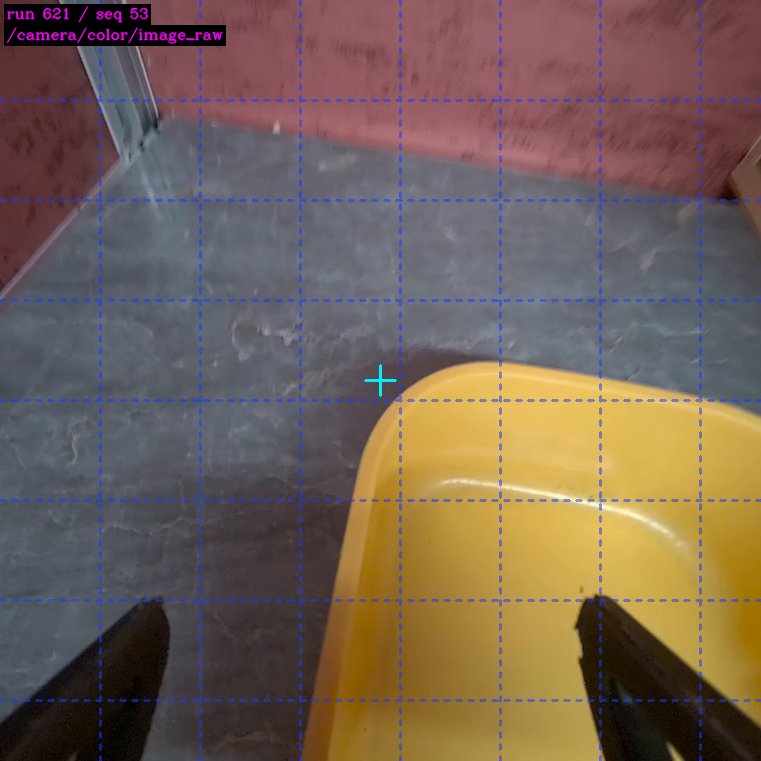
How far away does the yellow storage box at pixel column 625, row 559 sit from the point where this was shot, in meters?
0.183 meters
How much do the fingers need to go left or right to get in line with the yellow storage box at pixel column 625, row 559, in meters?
right 0.109 meters
